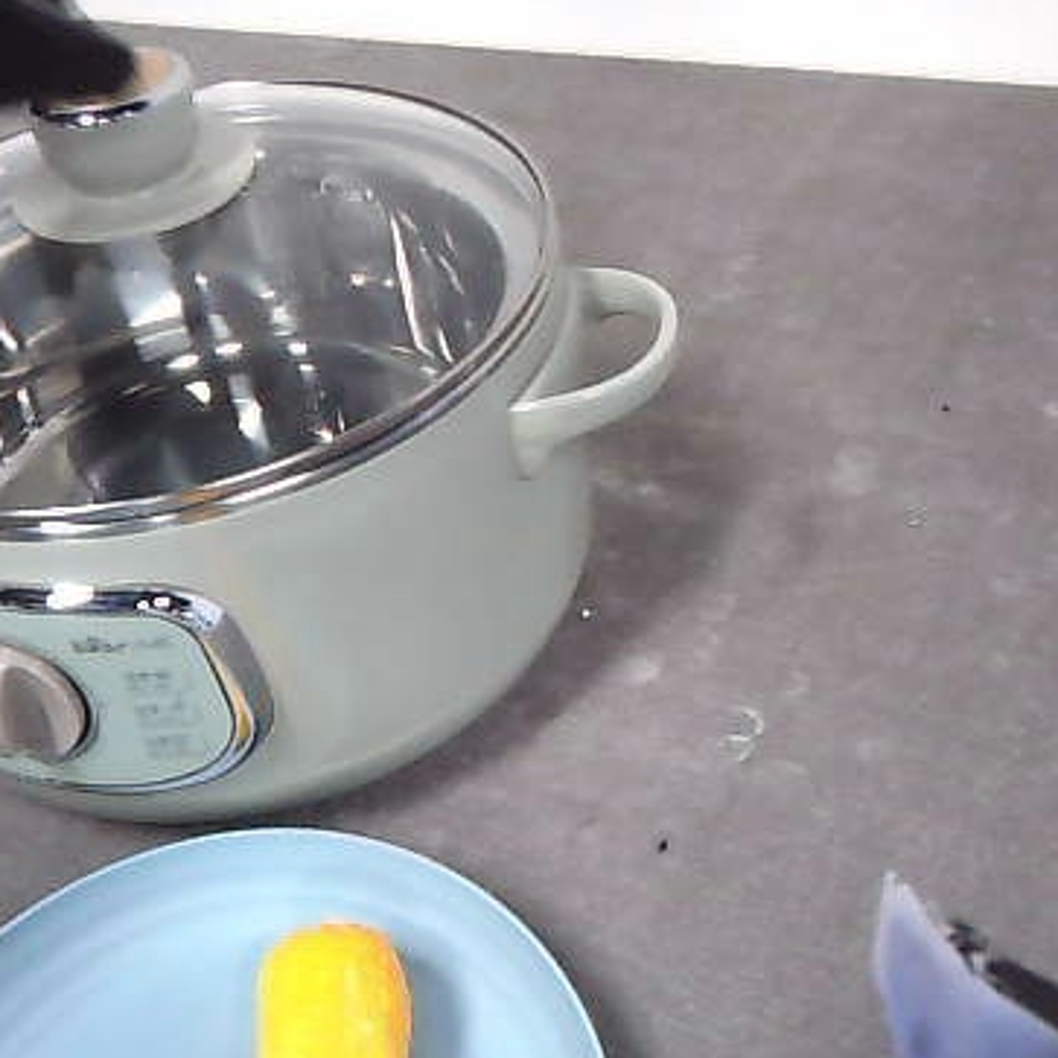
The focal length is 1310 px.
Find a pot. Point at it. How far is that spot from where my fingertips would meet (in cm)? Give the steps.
Where the fingertips would meet: pixel (436, 940), depth ≈ 13.4 cm
Pot: pixel (176, 415), depth ≈ 50.5 cm
Forward = object depth − fingertip depth = 50.5 − 13.4 = 37.1 cm
Right of the fingertips ≈ -10.0 cm
Down from the fingertips ≈ -13.1 cm
Straight-line distance = √(forward² + right² + down²) = √(37.1² + (-10.0)² + (-13.1)²) = 40.6 cm
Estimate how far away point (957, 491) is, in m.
0.48
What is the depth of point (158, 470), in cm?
49.8
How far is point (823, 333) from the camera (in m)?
0.56
